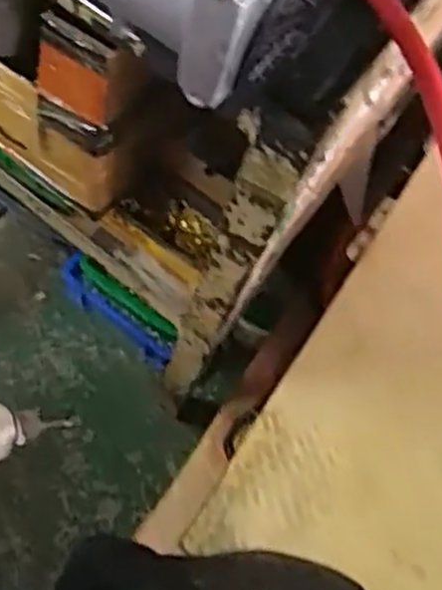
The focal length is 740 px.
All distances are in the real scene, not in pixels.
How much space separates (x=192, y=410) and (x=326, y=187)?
430 millimetres

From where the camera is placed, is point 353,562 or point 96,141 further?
point 353,562

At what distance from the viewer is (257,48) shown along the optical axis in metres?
0.369

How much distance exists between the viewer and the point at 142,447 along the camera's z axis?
3.643 feet

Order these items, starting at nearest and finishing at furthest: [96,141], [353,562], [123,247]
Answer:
[96,141] → [353,562] → [123,247]

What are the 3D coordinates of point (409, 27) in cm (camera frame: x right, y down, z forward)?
(11.9, -16.9, 46.7)

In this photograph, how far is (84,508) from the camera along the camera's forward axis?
107.3 cm

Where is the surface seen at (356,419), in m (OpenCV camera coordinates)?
(0.125, 0.111, 0.783)

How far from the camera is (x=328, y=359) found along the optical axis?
80.2 cm

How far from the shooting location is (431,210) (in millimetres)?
877

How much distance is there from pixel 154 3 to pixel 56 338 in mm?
833

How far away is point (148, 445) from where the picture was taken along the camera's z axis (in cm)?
111.2

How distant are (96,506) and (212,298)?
0.501m

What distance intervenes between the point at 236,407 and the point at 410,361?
0.278m

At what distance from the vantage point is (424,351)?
78.5cm

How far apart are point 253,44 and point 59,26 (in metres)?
0.227

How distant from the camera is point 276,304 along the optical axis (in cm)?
117.3

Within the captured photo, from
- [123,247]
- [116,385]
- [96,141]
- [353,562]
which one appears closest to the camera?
[96,141]

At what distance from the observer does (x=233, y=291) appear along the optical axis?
661 mm

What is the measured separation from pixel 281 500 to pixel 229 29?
52.5 centimetres

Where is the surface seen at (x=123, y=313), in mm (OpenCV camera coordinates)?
(-144, 24, 1105)

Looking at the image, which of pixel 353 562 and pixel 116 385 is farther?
pixel 116 385
